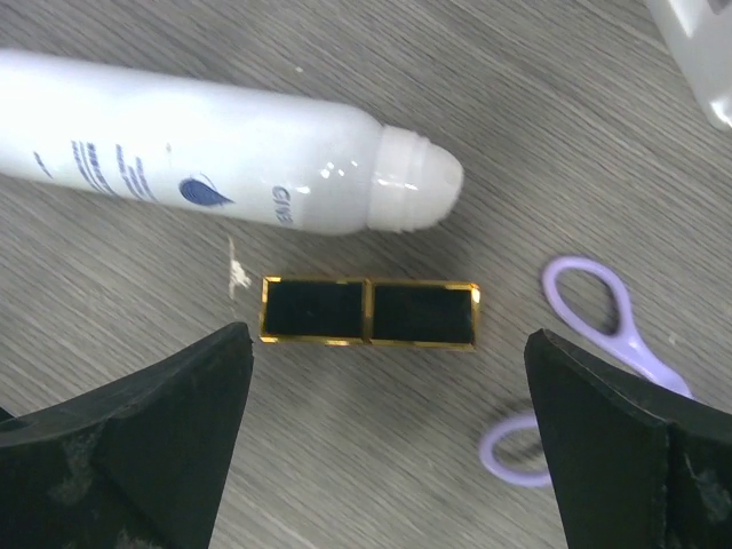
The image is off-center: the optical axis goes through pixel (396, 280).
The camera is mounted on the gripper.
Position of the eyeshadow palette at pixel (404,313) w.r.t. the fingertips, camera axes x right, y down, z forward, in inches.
[0.2, -0.3, 0.8]
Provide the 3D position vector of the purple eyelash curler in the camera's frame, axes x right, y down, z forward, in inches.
[3.2, 0.9, 7.0]
